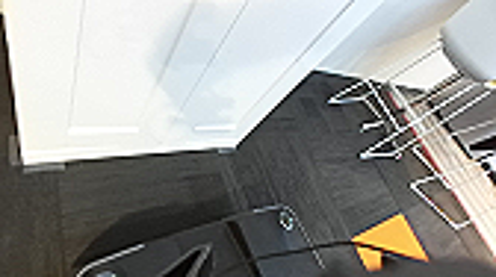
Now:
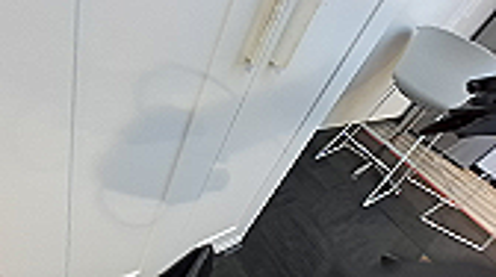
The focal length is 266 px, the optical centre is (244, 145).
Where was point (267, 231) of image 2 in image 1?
[262, 146]
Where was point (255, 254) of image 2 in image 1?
[246, 161]
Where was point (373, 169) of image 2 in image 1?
[382, 128]
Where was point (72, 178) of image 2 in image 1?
out of view
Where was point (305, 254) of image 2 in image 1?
[292, 177]
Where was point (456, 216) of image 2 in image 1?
[444, 194]
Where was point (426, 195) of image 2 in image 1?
[423, 168]
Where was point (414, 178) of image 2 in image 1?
[419, 150]
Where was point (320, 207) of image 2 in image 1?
[319, 144]
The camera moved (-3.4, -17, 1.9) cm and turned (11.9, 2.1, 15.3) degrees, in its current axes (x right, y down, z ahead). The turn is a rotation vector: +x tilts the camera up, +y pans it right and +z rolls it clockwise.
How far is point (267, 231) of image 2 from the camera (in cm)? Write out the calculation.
In image 1: (262, 146)
Lens distortion: small
Without the rotation = (262, 146) rotated by (-11.9, -2.1, -15.3) degrees = (260, 198)
Shift in y = 198 − 231 = -33 px
Pixels from centre = 198 − 145 = 53 px
Depth = (focal length × move down − pixels from centre × move ahead) ÷ shift = (266 × (-17) − 53 × 1.9) ÷ (-33) = (-4522 − 100.7) ÷ (-33) = -4622.7 ÷ (-33) = 140.1 cm
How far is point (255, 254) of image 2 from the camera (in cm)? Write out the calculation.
In image 1: (246, 161)
Lens distortion: small
Without the rotation = (246, 161) rotated by (-11.9, -2.1, -15.3) degrees = (248, 217)
Shift in y = 217 − 254 = -37 px
Pixels from centre = 217 − 145 = 72 px
Depth = (focal length × move down − pixels from centre × move ahead) ÷ shift = (266 × (-17) − 72 × 1.9) ÷ (-37) = (-4522 − 136.8) ÷ (-37) = -4658.8 ÷ (-37) = 125.9 cm
